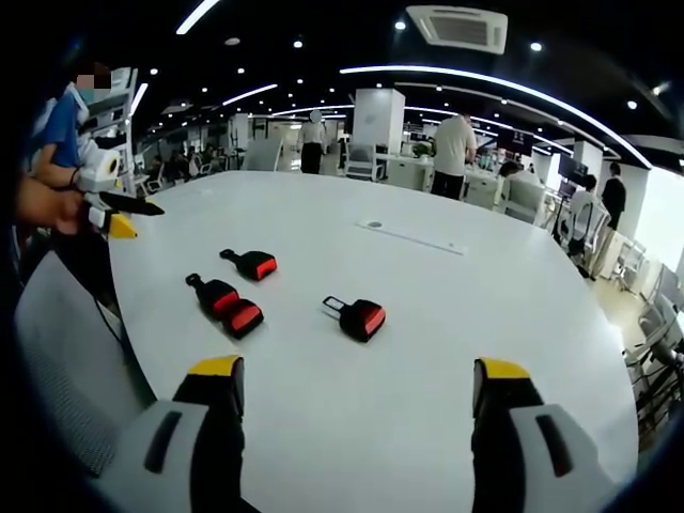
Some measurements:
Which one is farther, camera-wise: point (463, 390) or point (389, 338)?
point (389, 338)
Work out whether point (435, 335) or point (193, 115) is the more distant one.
point (193, 115)
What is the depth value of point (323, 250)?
47.2 centimetres
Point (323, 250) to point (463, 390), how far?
36.8 centimetres
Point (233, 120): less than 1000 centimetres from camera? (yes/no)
yes
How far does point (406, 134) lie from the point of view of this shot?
570.0 centimetres
